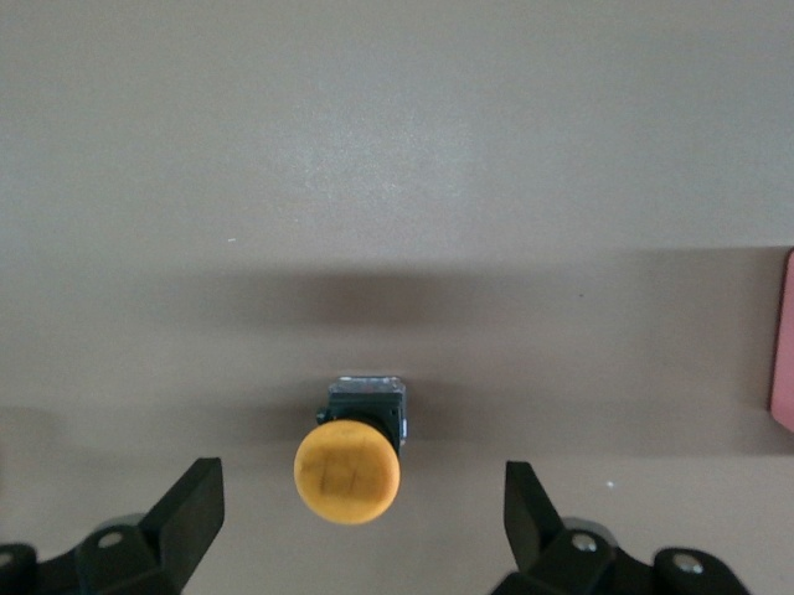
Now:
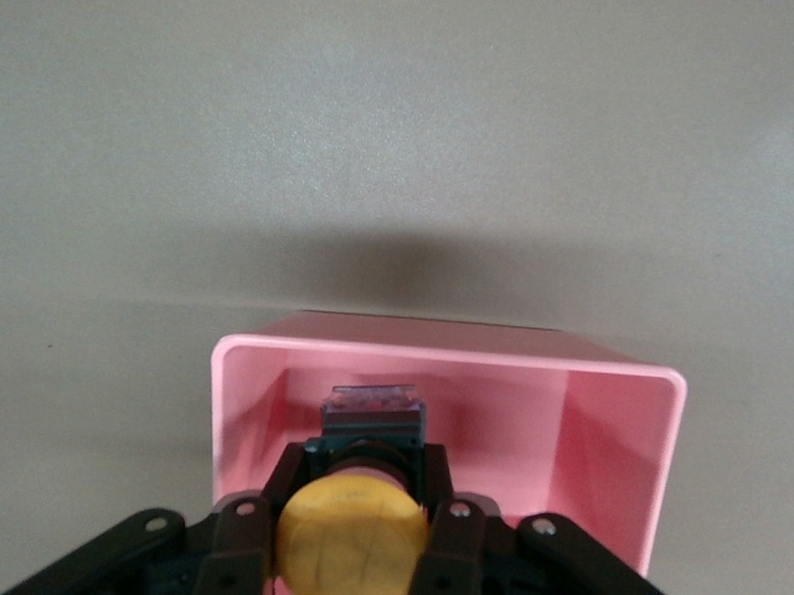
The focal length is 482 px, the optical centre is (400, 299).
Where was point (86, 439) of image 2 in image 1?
[604, 374]
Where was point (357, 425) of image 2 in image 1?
moved
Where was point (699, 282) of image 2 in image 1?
out of view
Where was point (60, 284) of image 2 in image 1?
[595, 237]
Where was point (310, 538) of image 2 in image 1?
moved
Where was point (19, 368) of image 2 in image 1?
[555, 314]
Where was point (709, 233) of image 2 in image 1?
out of view
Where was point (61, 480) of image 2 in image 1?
[580, 414]
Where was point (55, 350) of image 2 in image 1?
[586, 295]
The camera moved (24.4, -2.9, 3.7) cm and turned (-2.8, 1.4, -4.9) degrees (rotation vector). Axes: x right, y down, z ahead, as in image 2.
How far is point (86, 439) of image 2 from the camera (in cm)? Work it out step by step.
Same point in image 1: (604, 374)
Lens distortion: small
With the camera's turn undone = (604, 374) rotated by (2.8, -1.4, 4.9) degrees = (583, 366)
Parallax in x = 583 − 86 = 497 px
Pixels from centre = 583 − 400 = 183 px
Depth = (focal length × move right − pixels from centre × move ahead) ÷ parallax = (482 × 24.4 − 183 × 3.7) ÷ 497 = (11760.8 − 677.1) ÷ 497 = 11083.7 ÷ 497 = 22.3 cm
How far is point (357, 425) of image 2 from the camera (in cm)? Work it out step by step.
Same point in image 1: it moved, so can't triangulate
Depth ≈ 15.7 cm
